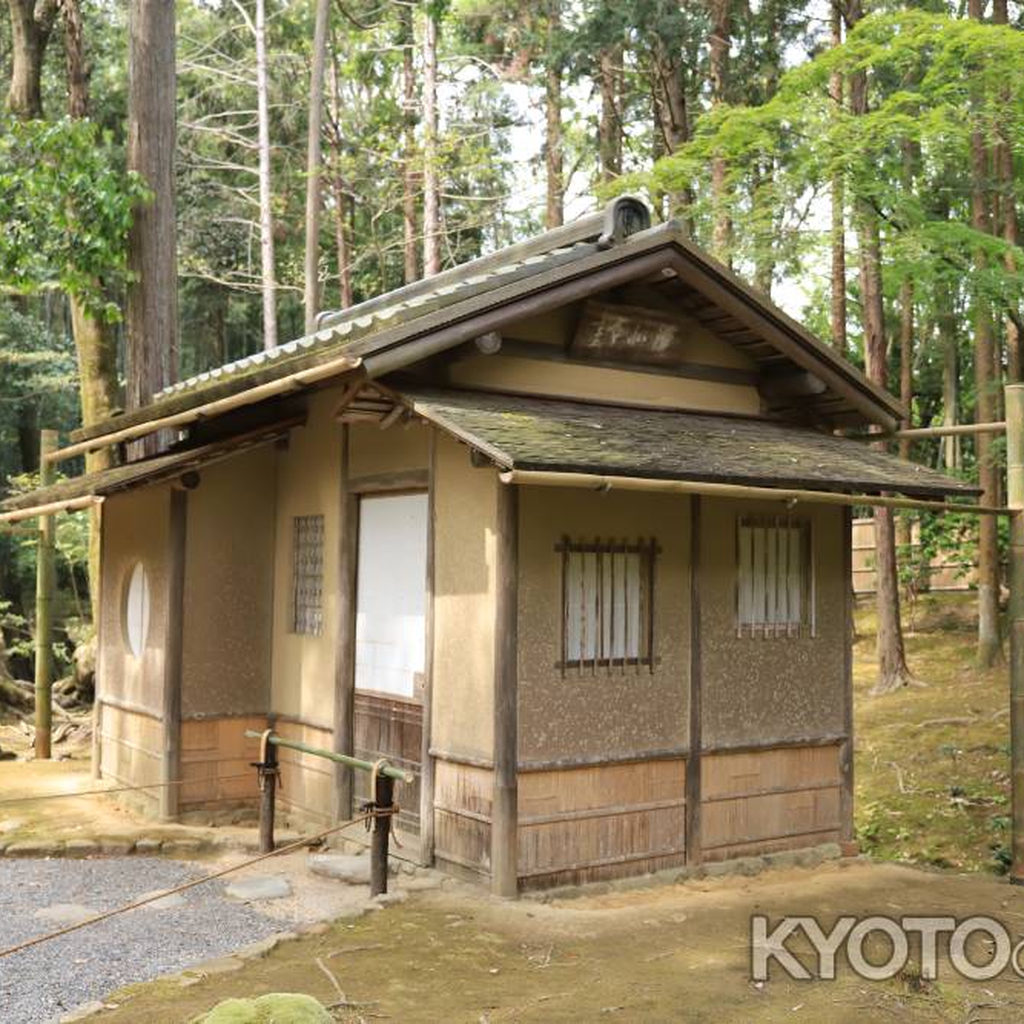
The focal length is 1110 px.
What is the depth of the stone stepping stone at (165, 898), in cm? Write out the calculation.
Edges: (143, 905), (186, 901)
Actual size ~ 30.4 cm
Size in the image = sqrt((186 - 143)**2 + (905 - 901)**2) = 43 px
Distance from the camera = focal length * actual size / size in the image = 1110 * 30.4 / 43 = 784.7 cm
